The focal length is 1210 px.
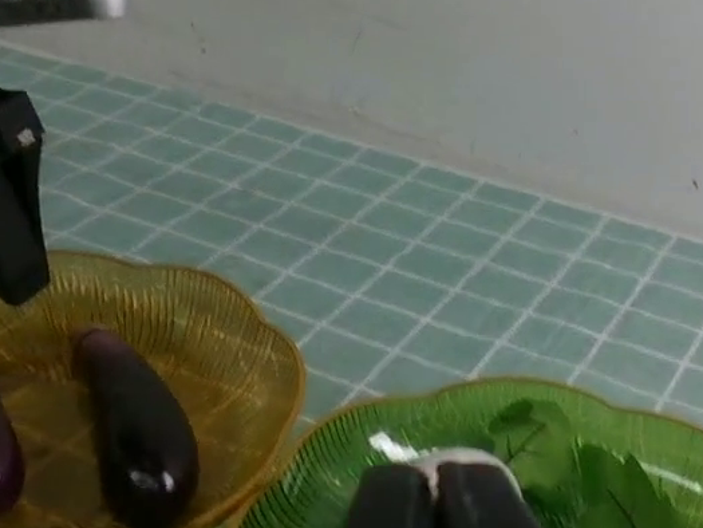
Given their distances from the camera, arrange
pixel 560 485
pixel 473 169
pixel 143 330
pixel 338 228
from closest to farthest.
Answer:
pixel 560 485 < pixel 143 330 < pixel 338 228 < pixel 473 169

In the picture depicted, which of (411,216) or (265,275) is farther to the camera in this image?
(411,216)

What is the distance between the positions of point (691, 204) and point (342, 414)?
355 millimetres

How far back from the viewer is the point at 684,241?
0.80 meters

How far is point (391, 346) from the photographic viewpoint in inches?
26.86

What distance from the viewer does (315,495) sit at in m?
0.53

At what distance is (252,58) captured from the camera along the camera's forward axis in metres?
0.94

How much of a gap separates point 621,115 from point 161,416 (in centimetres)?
40.0

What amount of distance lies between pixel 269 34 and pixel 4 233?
44.5 centimetres

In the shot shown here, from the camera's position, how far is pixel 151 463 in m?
0.53

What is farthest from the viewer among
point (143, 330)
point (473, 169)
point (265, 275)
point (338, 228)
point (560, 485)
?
point (473, 169)

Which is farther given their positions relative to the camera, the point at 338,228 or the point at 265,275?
the point at 338,228

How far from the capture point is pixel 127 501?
0.52 meters

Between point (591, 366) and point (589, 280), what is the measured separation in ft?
0.32

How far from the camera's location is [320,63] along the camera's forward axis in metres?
0.91

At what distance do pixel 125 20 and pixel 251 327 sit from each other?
1.475 ft

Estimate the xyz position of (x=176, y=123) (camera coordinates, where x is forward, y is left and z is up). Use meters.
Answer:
(0.936, 0.135, 0.108)

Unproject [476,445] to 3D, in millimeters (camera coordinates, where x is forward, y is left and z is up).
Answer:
(559, -57, -84)

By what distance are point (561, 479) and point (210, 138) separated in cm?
45.9

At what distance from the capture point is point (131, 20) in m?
0.99

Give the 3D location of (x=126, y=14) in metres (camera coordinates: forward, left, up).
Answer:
(0.987, 0.182, 0.202)

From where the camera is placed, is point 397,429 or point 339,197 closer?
point 397,429

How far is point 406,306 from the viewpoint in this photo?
720mm
